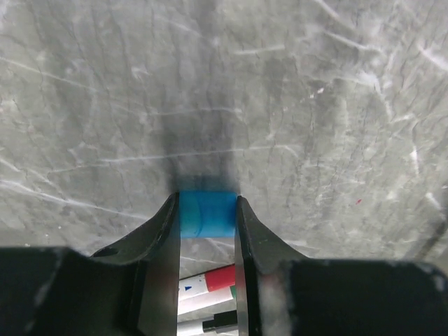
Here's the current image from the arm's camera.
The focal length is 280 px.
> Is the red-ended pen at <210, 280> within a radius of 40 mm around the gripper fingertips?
no
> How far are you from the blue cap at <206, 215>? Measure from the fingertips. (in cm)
1.0 cm
